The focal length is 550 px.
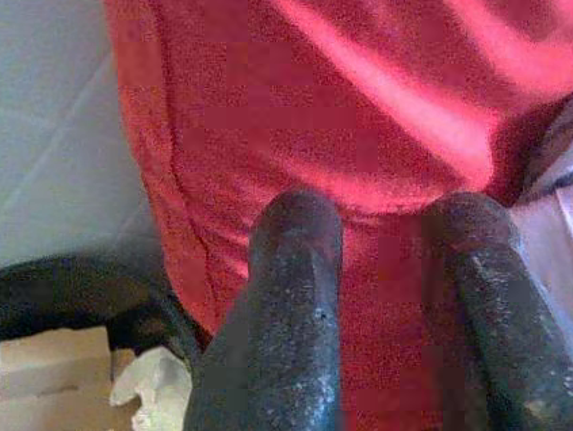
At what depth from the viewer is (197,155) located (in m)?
0.293

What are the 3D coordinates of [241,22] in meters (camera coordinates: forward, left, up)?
(0.202, 0.017, 0.071)

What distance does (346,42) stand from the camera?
0.208 meters

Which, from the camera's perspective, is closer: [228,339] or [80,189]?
[228,339]

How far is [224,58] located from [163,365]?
431mm

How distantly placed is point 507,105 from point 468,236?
0.244m

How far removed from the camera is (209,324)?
1.611ft

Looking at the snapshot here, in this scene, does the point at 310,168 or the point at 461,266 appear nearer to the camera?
the point at 461,266

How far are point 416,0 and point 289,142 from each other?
104mm

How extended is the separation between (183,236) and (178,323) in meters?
0.133

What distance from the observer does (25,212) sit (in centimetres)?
49.8

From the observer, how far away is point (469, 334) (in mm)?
65

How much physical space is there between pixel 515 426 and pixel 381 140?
233mm

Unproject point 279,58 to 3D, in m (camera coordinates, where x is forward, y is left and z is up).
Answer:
(0.218, 0.003, 0.063)

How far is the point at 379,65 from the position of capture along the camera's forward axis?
22.3cm

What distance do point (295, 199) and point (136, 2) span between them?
15.0 cm

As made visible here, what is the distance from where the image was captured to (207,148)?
0.936ft

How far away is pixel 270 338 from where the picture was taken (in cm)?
6.3

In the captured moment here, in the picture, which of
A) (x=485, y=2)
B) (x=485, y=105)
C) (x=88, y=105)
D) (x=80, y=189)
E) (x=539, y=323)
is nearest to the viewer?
(x=539, y=323)

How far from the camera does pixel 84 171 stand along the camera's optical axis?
1.587 feet

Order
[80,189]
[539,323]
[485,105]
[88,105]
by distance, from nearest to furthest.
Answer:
[539,323]
[485,105]
[88,105]
[80,189]

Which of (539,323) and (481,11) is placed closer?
(539,323)

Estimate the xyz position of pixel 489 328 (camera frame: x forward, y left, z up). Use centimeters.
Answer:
(6.3, -2.4, -1.3)
